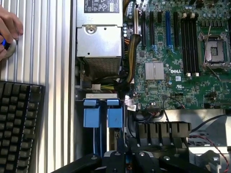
From the disk at pixel (115, 117) to the green motherboard at pixel (173, 54) it is 9.5 inches.
Along the camera's viewing axis, the green motherboard at pixel (173, 54) is 13.6 inches out.
The depth of the point at (168, 77) minus the depth of the power supply at pixel (99, 39) comes out to 5.6 inches.
The z-distance from the camera to the black keyboard at pixel (18, 126) is 12.3 inches.
From where the picture was taken, the point at (162, 113) is about 13.5 inches away.
The real-world distance between the point at (168, 77) and the power supply at pixel (99, 39) is approximately 8.3 inches.
